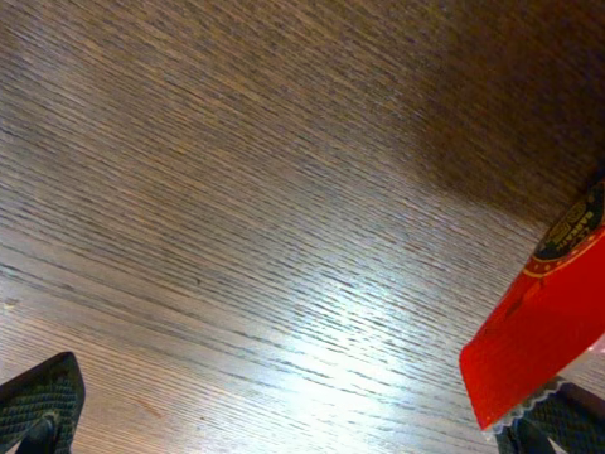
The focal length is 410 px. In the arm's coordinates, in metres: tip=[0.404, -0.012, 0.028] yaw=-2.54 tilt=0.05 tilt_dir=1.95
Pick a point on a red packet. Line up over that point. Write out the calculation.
Red packet: pixel (596, 295)
Spot straight below the gripper: (285, 276)
Offset right in the picture ≈ 0.055 m
Offset up in the picture ≈ 0.032 m (measured in the arm's xy plane; from this camera angle, the point appears below the landing spot)
Picture right, in the arm's axes = (cos(yaw), sin(yaw)) = (cos(-2.54), sin(-2.54)) = (-0.824, -0.566)
Picture up, in the arm's axes = (-sin(yaw), cos(yaw)) = (0.566, -0.824)
Move = offset right × picture right + offset up × picture up = 0.055 × (-0.824, -0.566) + 0.032 × (0.566, -0.824) = (-0.027, -0.057) m
New position = tip + move = (0.404, -0.012) + (-0.027, -0.057) = (0.377, -0.069) m
Distance to move = √((-0.027)² + (-0.057)²) = 0.063 m
Lined up before the move (within 0.02 m)? 0.063 ≥ 0.02, so no
